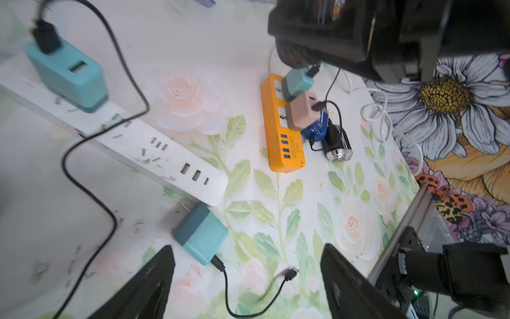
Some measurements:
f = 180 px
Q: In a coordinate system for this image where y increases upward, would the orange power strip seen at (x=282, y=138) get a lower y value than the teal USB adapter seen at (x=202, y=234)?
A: No.
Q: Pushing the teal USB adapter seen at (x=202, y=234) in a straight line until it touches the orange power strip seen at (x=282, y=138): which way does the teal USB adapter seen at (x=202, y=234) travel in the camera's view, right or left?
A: Right.
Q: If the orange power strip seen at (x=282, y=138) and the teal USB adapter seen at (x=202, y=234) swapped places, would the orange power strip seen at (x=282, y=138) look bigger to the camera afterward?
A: Yes.
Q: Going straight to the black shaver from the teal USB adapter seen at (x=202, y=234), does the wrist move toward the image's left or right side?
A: Right.
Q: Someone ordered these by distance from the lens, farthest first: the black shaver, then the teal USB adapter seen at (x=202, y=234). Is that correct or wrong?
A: Correct.
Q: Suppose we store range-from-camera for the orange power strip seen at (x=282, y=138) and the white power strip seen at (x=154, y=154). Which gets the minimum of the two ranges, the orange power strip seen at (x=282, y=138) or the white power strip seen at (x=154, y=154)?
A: The white power strip.
